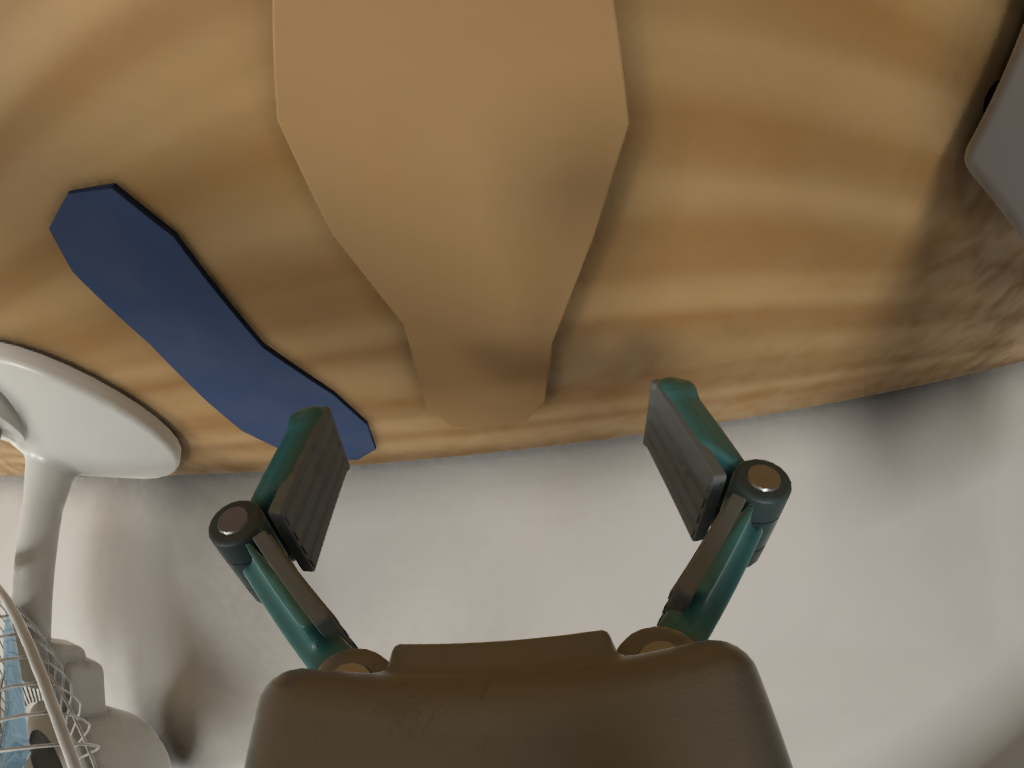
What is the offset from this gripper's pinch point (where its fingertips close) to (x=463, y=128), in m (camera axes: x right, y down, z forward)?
(-0.006, -0.074, -0.040)

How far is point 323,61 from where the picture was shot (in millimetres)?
74

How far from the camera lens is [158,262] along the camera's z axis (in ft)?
0.399

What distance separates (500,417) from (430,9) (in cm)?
20.1

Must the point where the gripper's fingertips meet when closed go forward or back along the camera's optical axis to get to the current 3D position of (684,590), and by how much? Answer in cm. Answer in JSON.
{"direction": "back", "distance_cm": 6.6}

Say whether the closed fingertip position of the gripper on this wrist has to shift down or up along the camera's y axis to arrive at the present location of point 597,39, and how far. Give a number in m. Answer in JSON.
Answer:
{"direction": "up", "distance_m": 0.088}

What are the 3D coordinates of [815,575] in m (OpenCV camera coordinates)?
(0.220, 0.139, 0.252)

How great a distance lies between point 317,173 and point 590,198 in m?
0.075

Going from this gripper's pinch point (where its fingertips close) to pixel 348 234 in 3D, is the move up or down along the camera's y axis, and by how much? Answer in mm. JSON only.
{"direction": "up", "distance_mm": 57}

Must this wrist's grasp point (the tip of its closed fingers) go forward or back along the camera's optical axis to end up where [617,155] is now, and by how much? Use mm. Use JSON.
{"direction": "back", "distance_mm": 30}

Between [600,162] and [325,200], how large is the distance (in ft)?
0.248

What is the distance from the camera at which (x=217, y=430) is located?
253 millimetres

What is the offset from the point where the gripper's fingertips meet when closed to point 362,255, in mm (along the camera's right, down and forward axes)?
(-41, -52, -6)

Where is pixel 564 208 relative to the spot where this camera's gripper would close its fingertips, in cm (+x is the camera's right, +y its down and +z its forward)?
(2.1, -6.3, -1.4)

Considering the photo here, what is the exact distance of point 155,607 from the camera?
0.276 m

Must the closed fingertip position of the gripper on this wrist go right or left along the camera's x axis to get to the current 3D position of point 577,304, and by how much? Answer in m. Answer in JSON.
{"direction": "right", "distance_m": 0.032}

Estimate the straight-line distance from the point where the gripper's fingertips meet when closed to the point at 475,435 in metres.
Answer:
0.155

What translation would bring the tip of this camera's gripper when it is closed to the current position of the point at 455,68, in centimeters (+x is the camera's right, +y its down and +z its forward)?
(-0.7, -8.2, -5.4)

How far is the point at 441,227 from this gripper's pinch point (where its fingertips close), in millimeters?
61

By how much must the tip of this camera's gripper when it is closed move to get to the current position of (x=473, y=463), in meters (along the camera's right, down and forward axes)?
(-0.022, 0.045, 0.186)
